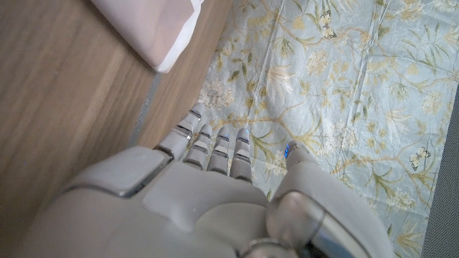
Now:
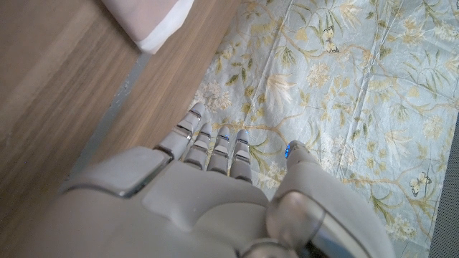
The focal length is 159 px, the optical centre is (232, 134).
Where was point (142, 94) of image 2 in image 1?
[158, 107]
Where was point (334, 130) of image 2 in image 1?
[335, 114]
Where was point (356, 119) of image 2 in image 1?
[356, 102]
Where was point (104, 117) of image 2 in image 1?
[132, 133]
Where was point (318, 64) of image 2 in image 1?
[317, 52]
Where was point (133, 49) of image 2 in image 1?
[150, 71]
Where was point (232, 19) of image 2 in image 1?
[228, 14]
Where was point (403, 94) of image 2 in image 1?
[402, 72]
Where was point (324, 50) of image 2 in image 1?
[322, 36]
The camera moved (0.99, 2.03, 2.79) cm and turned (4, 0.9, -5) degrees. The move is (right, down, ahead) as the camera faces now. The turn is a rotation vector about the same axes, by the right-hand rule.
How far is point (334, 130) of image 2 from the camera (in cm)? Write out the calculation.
In image 1: (335, 114)
Lens distortion: small
Corrected for the turn = (335, 114) rotated by (-4, -0.9, 5) degrees = (332, 134)
Disparity in y = 134 - 130 = 4 px, too small to triangulate
Depth ~ 50.1 cm
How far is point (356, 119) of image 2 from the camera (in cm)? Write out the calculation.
In image 1: (356, 102)
Lens distortion: small
Corrected for the turn = (356, 102) rotated by (-4, -0.9, 5) degrees = (353, 124)
Disparity in y = 124 - 119 = 5 px, too small to triangulate
Depth ~ 51.4 cm
